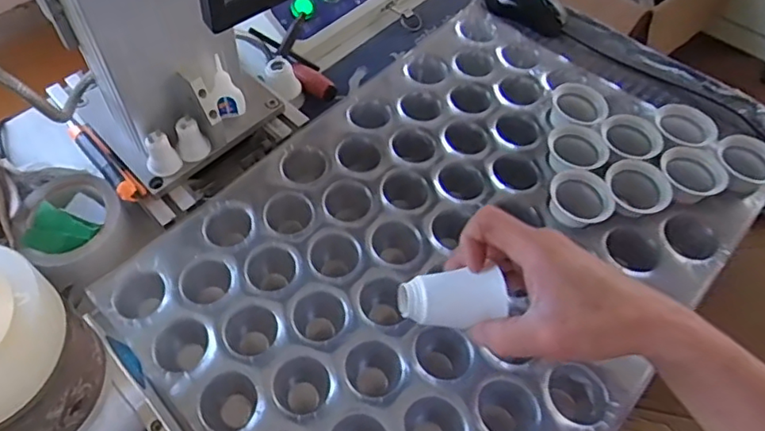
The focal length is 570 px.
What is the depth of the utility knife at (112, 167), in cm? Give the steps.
Edges: (71, 122), (140, 200)
Actual span parallel to the image plane ≈ 10.3 cm
Span in pixels = √((140 - 71)² + (200 - 122)²) = 104 px
Depth = focal length × actual span / span in pixels = 570 × 10.3 / 104 = 56.5 cm
